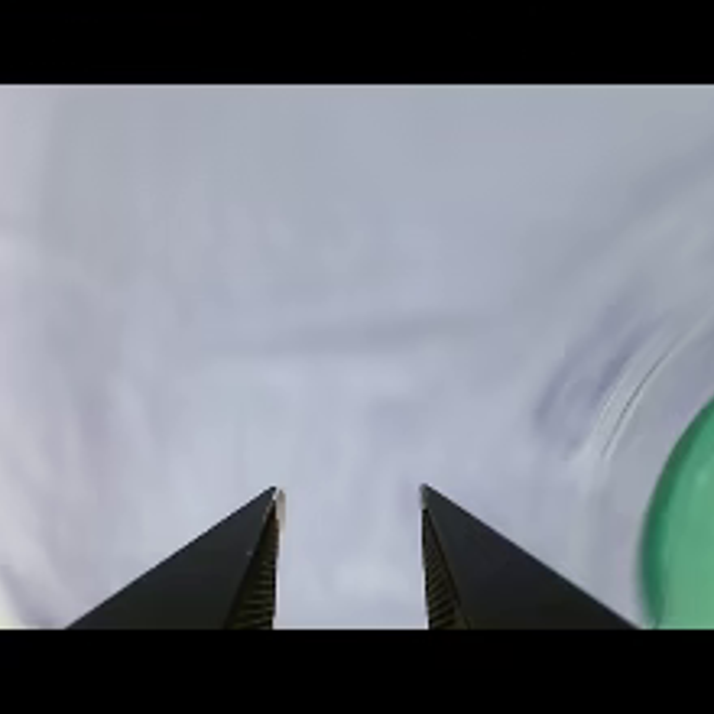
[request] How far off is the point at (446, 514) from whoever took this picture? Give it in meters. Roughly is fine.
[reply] Around 0.15 m.
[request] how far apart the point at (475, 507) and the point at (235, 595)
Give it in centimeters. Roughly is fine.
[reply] They're about 21 cm apart.
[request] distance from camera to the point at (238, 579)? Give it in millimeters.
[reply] Maybe 122 mm.
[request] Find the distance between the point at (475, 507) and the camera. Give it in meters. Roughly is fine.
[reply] Looks like 0.32 m.
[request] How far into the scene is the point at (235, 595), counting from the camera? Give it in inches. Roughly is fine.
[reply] I'd estimate 5 in.
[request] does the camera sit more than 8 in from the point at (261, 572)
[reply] no
